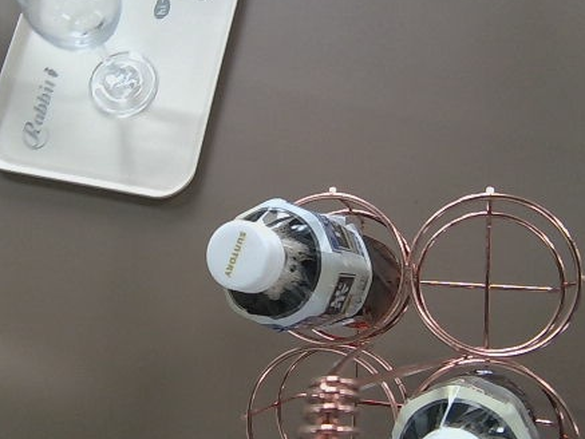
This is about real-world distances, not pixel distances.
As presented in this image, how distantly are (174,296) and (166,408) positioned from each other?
0.10 meters

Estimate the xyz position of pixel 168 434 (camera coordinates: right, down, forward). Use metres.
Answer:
(-0.107, 0.184, 0.527)

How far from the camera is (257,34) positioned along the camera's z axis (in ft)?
2.07

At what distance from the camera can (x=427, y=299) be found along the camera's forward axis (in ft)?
1.81

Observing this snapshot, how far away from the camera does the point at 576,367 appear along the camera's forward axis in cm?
53.3

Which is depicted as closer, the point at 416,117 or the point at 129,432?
the point at 129,432

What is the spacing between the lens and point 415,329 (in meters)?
0.55

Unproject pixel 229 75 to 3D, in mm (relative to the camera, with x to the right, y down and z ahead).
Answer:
(-63, -143, 619)

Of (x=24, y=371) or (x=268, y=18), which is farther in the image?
(x=268, y=18)

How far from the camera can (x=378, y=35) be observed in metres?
0.63

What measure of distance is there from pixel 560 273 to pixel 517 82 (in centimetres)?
18.9

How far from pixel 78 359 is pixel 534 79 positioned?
1.635 ft

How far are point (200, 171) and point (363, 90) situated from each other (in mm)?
177

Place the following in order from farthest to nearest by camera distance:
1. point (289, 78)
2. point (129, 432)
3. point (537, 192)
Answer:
1. point (289, 78)
2. point (537, 192)
3. point (129, 432)

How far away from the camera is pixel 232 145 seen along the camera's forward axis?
599 mm

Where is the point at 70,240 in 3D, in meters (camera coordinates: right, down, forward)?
(-0.209, 0.019, 0.577)

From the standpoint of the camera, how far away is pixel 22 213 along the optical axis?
23.07 inches

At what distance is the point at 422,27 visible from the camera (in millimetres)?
626

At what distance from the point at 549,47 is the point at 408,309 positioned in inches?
11.55

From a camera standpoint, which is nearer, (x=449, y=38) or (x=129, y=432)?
(x=129, y=432)

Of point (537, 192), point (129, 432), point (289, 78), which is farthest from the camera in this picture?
point (289, 78)

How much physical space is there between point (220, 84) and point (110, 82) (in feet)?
0.36

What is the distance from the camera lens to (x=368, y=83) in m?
0.61
